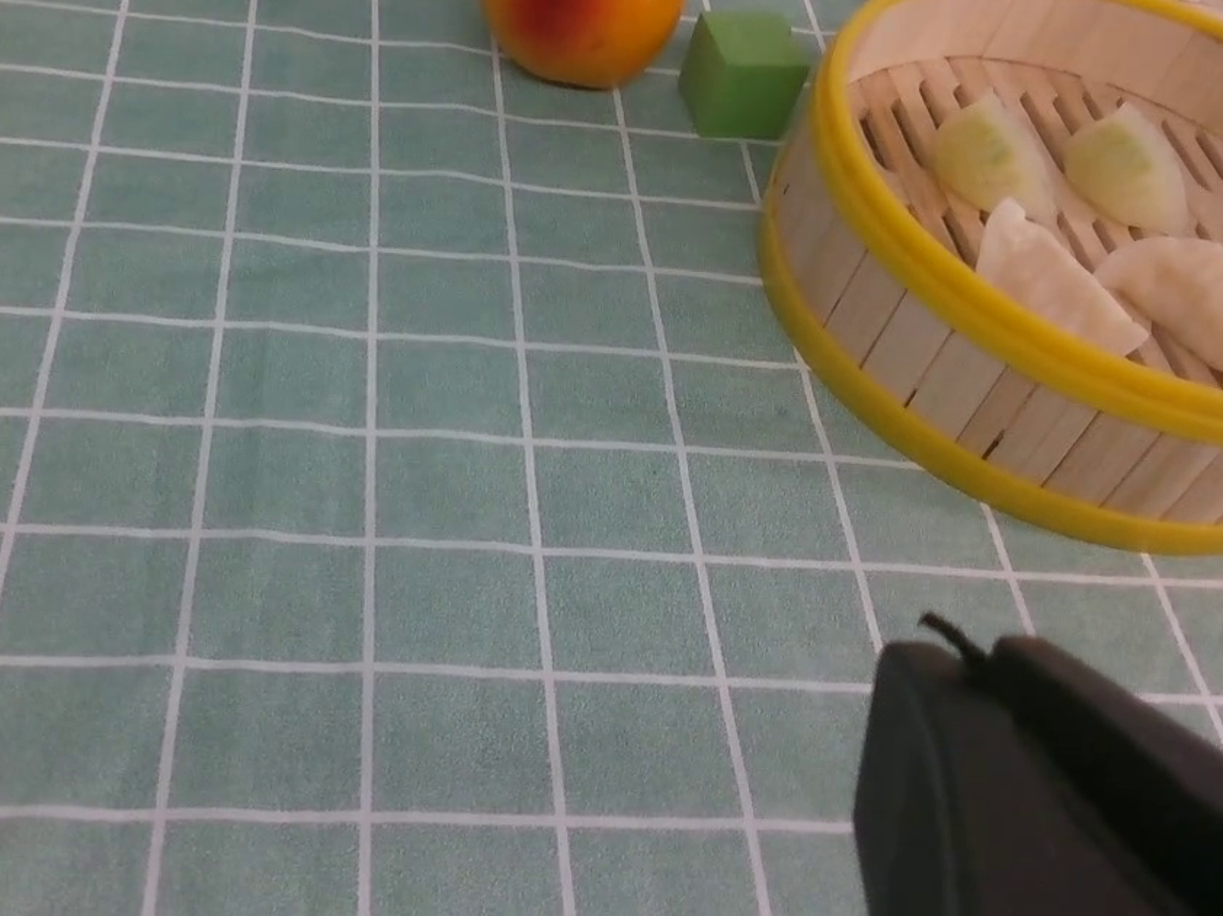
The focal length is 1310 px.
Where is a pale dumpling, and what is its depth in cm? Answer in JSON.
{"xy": [1031, 271], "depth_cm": 41.1}
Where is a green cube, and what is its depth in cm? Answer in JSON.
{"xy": [748, 60], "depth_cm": 48.9}
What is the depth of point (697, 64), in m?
0.511
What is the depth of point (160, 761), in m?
0.320
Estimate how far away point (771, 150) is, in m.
0.512
